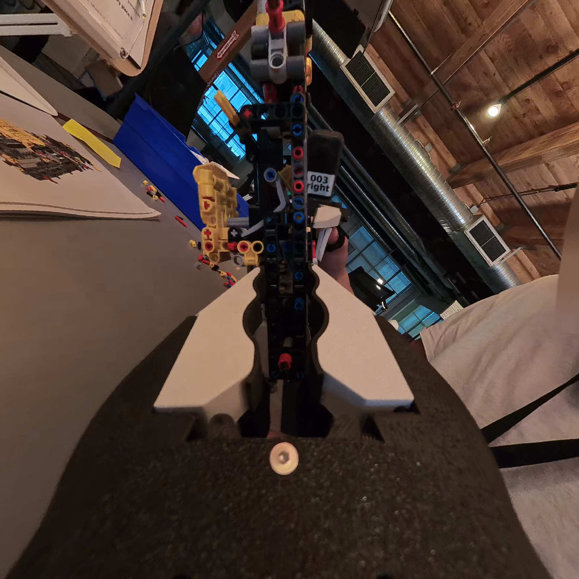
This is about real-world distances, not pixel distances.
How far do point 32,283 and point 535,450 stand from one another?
396 mm

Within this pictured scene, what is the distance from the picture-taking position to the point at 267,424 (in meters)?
0.22

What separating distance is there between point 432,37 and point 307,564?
425.4 centimetres

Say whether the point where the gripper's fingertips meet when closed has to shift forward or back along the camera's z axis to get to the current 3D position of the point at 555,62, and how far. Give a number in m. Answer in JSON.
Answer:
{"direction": "forward", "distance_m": 1.937}

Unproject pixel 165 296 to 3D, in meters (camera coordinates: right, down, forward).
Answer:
(-0.130, 0.007, 0.254)

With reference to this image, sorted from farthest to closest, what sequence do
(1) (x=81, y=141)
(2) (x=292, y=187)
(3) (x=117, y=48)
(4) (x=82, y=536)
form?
(1) (x=81, y=141) > (3) (x=117, y=48) > (2) (x=292, y=187) > (4) (x=82, y=536)

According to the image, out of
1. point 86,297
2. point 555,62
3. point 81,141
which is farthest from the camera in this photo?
point 555,62

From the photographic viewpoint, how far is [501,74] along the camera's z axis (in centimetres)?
246.1

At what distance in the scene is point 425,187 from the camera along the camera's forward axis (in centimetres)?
344.3

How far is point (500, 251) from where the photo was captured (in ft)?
11.32

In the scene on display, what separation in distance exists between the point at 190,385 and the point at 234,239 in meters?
0.09

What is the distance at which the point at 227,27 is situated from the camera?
14.740 feet

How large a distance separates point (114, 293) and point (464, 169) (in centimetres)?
471.3

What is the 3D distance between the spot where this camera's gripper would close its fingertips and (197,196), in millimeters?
431

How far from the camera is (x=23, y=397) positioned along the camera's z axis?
11.3cm

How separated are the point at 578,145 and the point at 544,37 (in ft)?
3.09

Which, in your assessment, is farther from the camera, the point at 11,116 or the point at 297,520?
the point at 11,116

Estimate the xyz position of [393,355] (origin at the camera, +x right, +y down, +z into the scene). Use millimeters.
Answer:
(33, 21, 77)

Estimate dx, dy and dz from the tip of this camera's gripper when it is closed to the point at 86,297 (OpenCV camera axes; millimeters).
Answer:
(-149, 20, 26)

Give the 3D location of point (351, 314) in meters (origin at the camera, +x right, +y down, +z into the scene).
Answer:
(0.024, 0.010, 0.095)

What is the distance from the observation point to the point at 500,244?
342.7cm

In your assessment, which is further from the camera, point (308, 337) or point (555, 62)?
point (555, 62)

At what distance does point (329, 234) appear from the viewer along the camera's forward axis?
0.25 m

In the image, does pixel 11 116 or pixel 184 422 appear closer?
pixel 184 422

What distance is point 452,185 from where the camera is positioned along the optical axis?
3.65m

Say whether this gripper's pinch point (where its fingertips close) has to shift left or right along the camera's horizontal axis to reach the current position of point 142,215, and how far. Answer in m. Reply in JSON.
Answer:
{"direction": "left", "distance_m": 0.208}

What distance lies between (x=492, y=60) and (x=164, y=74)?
322.4 centimetres
